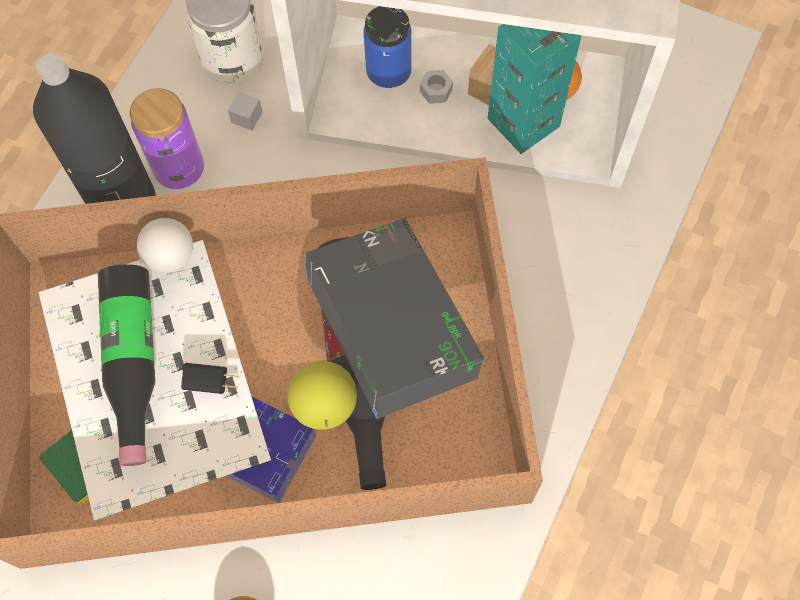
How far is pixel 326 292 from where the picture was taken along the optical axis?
1246 mm

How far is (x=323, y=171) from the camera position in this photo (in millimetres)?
1469

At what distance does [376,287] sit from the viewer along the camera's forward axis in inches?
49.35

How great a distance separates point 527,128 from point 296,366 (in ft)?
1.372

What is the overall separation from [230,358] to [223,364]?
0.036ft

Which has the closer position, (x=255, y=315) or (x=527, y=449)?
(x=527, y=449)

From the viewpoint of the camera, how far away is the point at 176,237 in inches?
51.77

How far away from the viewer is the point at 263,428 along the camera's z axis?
4.247 ft

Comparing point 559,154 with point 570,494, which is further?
point 570,494

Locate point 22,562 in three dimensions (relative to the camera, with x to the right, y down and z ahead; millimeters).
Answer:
(-426, 296, 1245)

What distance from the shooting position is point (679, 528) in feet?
6.286

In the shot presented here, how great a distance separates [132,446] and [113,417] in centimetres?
7.1

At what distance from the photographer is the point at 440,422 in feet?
4.379

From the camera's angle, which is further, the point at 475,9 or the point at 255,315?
the point at 255,315

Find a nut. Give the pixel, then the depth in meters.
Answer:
(438, 79), 1.490 meters

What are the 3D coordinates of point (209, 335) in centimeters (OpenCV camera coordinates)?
(-23.0, 4.3, 133.2)

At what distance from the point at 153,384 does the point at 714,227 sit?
4.127 ft

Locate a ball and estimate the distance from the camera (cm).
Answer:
[165, 245], 130.8 cm

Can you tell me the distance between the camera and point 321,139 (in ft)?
4.861
